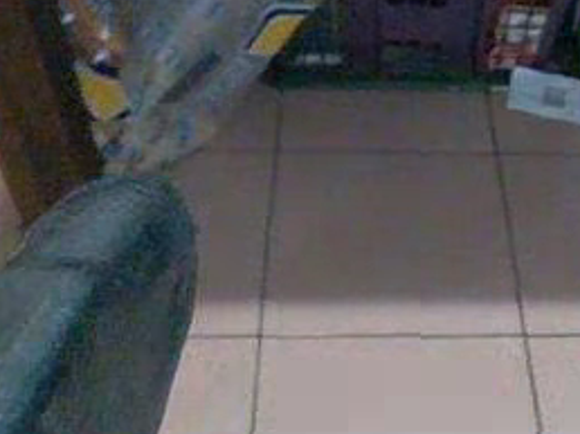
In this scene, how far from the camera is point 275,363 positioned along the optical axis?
935mm

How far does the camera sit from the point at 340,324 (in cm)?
95.8

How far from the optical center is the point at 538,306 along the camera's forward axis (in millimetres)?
954

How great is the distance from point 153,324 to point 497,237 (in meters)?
0.96

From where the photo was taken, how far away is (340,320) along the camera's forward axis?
0.96 metres

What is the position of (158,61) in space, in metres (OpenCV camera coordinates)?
(-0.133, -0.162, 0.973)

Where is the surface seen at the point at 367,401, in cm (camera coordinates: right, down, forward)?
(7.7, 17.9, 90.0)

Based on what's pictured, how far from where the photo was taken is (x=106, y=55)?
1.04 metres

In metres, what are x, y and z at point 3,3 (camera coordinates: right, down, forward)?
(-0.193, -0.147, 0.657)

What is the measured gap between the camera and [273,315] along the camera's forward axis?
0.97 meters

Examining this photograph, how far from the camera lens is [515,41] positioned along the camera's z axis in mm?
1154

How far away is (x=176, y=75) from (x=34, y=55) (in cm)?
31.4

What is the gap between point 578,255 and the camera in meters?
0.99

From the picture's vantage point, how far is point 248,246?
1.03 metres
